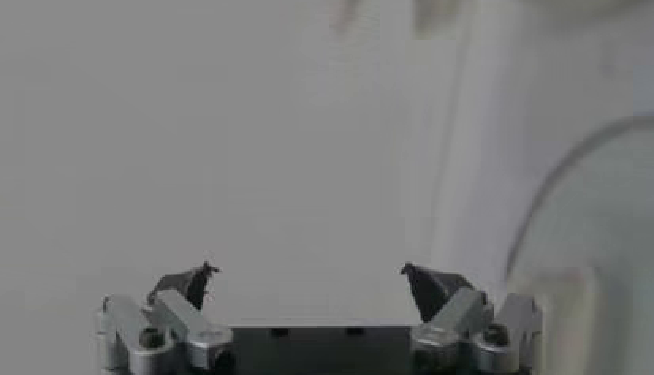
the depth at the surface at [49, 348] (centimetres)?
Estimated at 54.5 centimetres.
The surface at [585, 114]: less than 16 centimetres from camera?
no
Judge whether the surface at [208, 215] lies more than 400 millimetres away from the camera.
yes
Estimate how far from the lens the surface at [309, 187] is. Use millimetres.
I'd estimate 595 millimetres.
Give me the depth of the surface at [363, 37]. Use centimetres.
Depth: 59.1 centimetres.
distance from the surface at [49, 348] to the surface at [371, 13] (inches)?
~20.1 inches
